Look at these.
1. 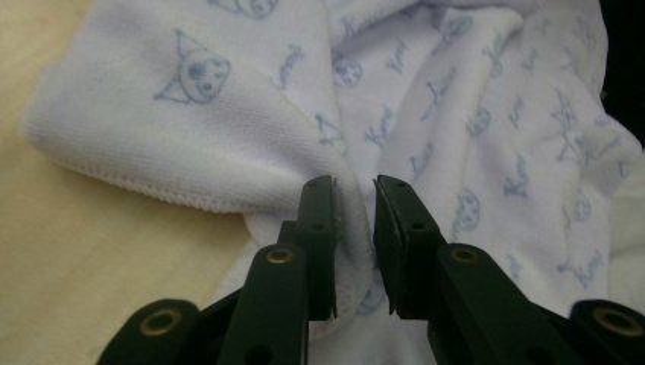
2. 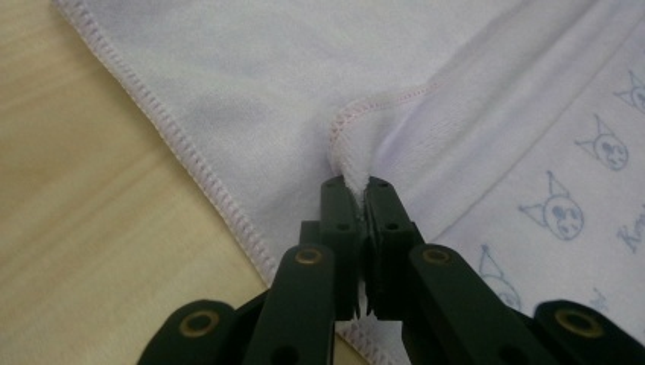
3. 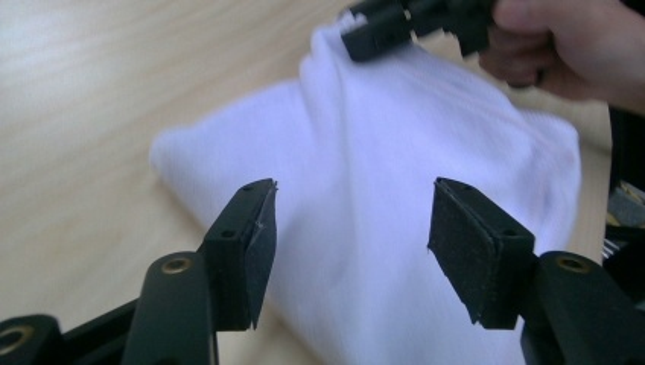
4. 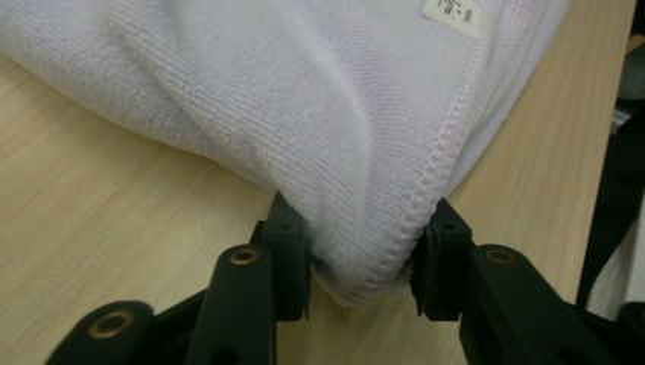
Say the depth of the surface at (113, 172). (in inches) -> Approx. 4.5 in.
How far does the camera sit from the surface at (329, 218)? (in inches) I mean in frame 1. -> Approx. 3.2 in.
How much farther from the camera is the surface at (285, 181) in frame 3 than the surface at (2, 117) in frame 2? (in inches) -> 3.2 in.
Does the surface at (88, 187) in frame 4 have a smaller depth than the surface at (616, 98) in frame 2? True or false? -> True.
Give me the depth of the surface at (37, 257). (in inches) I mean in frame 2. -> Approx. 3.7 in.
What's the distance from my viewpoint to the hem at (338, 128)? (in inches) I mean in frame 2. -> Approx. 4.6 in.
